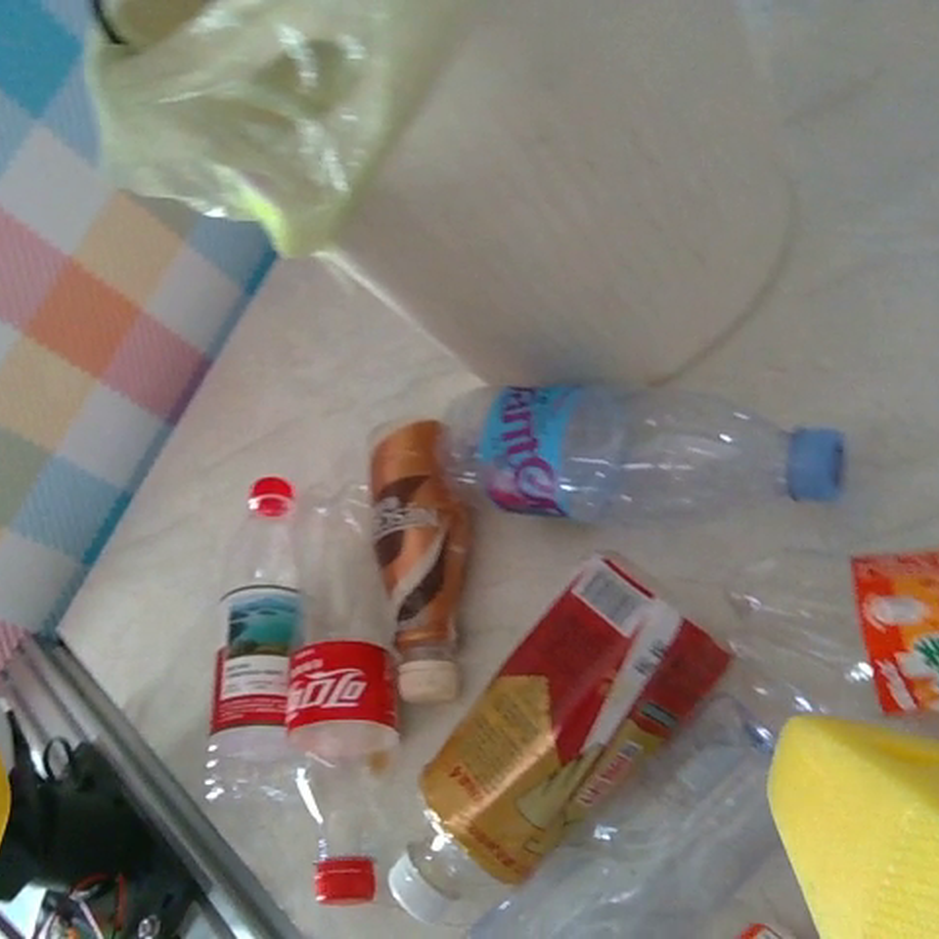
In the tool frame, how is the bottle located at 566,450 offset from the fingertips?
0.091 metres right, then 0.083 metres down, then 0.272 metres forward

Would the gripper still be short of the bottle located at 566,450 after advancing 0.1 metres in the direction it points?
yes

